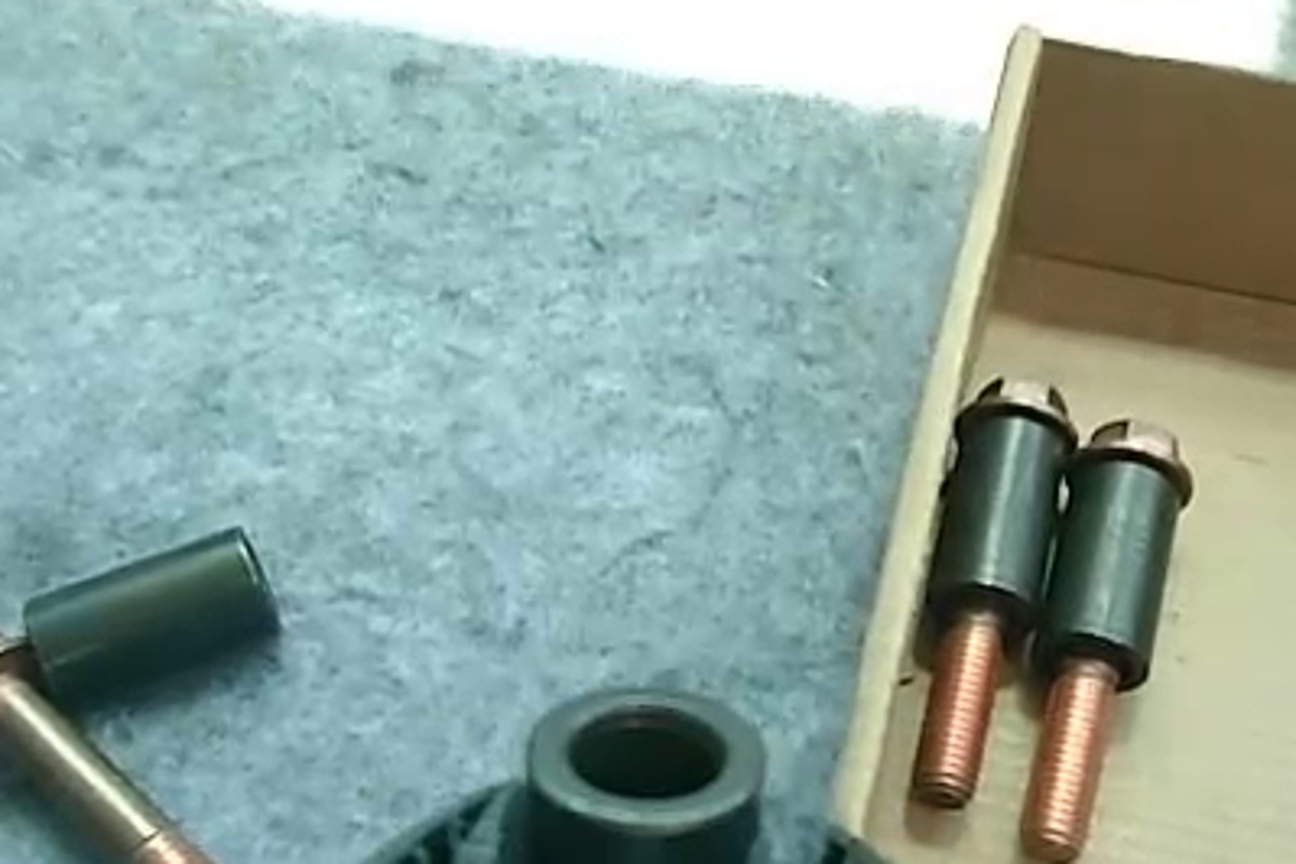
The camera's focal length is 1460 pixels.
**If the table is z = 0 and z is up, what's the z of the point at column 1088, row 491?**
0.6 in

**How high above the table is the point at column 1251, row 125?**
1.6 in

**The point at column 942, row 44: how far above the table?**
0.0 in

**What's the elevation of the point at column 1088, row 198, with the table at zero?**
0.7 in

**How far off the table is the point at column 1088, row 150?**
1.2 in

